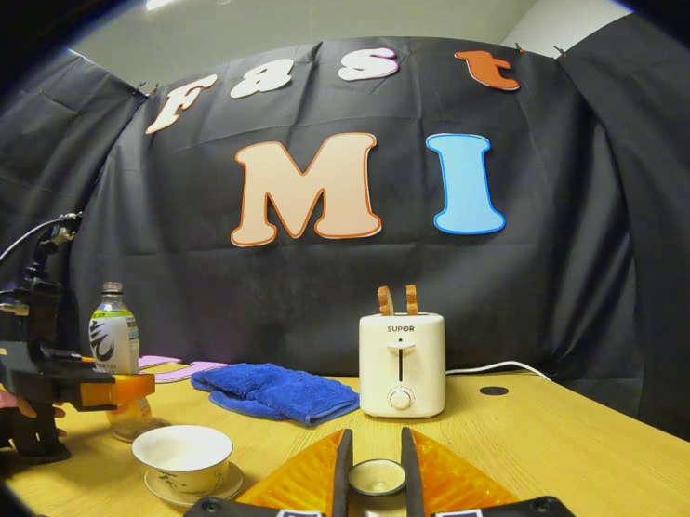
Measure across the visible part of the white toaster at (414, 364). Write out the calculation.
Physical span ≈ 13.0 cm
Opposite edges: (359, 366), (445, 364)
Apparent span = sqrt((445 - 359)^2 + (366 - 364)^2) = 86 px
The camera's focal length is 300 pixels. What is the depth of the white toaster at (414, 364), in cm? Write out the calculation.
Depth = focal length * physical span / apparent span = 300 * 13.0 / 86 = 45.3 cm
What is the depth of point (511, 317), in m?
0.68
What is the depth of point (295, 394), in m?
0.45
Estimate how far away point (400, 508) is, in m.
0.09
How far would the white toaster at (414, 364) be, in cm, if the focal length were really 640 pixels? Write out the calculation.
Depth = focal length * physical span / apparent span = 640 * 13.0 / 86 = 96.7 cm
